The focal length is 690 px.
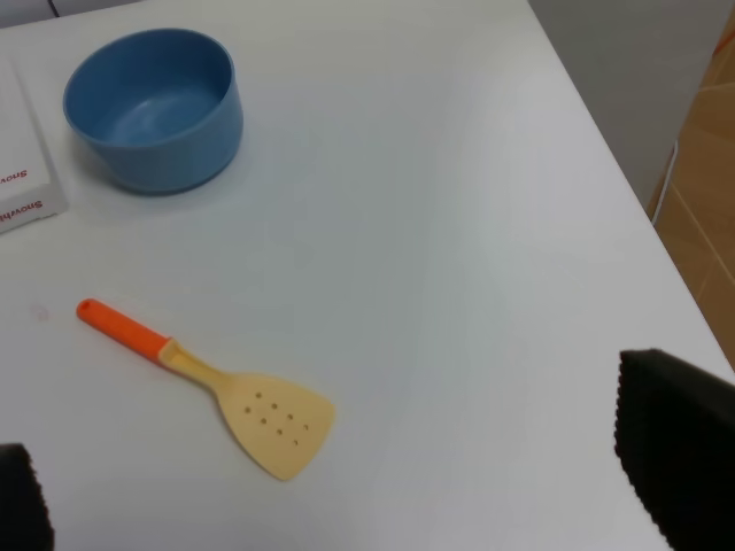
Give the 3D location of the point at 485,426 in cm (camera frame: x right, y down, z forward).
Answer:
(6.4, 7.8, 36.7)

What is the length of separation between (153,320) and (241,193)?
0.111 meters

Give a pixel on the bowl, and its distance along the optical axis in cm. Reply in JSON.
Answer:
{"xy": [155, 109], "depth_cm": 52.3}

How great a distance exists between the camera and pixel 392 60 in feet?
1.808

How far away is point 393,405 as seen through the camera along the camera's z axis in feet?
1.235

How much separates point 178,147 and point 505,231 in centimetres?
21.5

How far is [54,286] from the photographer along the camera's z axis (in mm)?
437

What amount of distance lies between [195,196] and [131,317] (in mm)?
100

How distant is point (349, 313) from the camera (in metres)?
0.413

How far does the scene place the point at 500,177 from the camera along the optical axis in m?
0.471

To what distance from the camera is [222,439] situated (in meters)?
0.370

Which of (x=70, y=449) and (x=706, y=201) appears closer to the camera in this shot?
(x=70, y=449)

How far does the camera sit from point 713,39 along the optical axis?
841mm

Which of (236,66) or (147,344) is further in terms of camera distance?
(236,66)

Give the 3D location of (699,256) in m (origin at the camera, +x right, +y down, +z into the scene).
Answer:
(0.644, -0.044, 1.341)

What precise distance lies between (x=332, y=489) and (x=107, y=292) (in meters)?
0.192

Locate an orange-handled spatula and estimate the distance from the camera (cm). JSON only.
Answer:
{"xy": [213, 387], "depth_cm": 37.5}

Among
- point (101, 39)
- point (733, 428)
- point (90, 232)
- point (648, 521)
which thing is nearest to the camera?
point (733, 428)

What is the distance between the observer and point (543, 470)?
1.155 feet
